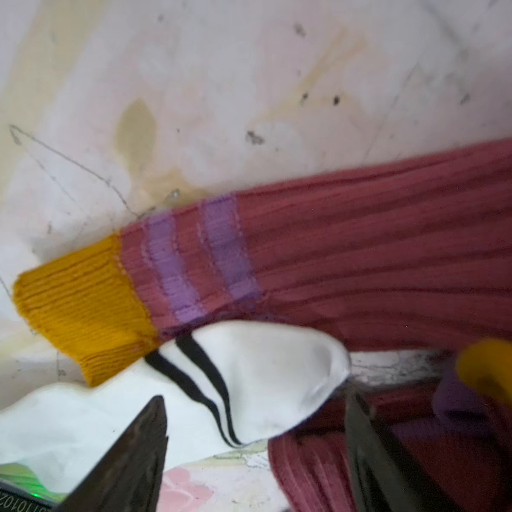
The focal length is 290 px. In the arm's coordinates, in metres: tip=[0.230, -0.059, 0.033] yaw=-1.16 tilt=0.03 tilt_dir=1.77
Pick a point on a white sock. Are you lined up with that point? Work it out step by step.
White sock: at (280, 367)
Where the gripper would land: (257, 403)
Gap right in the picture ≈ 0.008 m
Gap up in the picture ≈ 0.013 m
Picture right, in the arm's axes = (cos(yaw), sin(yaw)) = (cos(-1.16), sin(-1.16)) = (0.399, -0.917)
Picture up, in the arm's axes = (-sin(yaw), cos(yaw)) = (0.917, 0.399)
Move = gap right · picture right + gap up · picture up = 0.008 · (0.399, -0.917) + 0.013 · (0.917, 0.399) = (0.015, -0.002) m
Goal = tip + move = (0.230, -0.059) + (0.015, -0.002) = (0.245, -0.061) m
Length of the move = √(0.015² + (-0.002)²) = 0.015 m
Lined up (within 0.02 m)? 0.015 < 0.02, so yes
